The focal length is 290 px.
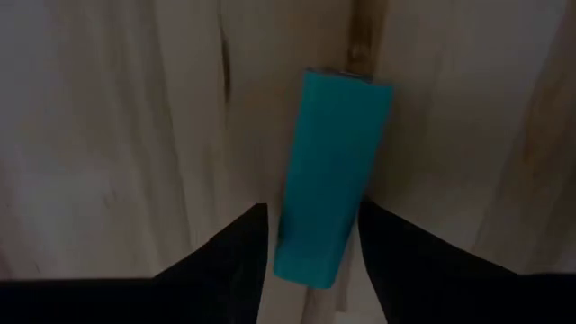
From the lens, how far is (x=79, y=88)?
10.2 cm

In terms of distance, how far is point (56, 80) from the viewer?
0.334 feet

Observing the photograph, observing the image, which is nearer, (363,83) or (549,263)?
(363,83)

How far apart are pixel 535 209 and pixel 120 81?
0.141 metres

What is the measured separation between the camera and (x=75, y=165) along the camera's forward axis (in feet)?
0.387

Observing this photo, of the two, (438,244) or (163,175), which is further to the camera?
(163,175)

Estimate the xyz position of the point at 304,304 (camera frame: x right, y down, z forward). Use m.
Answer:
(0.006, 0.062, 0.129)

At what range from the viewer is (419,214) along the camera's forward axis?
0.098m

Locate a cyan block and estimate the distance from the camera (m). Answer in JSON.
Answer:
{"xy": [333, 171], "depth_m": 0.082}

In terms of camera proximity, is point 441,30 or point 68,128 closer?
point 441,30

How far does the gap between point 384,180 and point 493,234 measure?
41 millimetres

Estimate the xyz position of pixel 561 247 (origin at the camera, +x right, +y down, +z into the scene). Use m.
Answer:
(0.089, 0.027, 0.094)

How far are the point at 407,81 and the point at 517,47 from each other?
27mm

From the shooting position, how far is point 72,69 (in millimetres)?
99

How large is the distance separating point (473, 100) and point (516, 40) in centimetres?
1.7

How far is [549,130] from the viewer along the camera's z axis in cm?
8.0

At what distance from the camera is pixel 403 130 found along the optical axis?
0.087 metres

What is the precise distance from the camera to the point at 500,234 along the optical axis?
9.6 centimetres
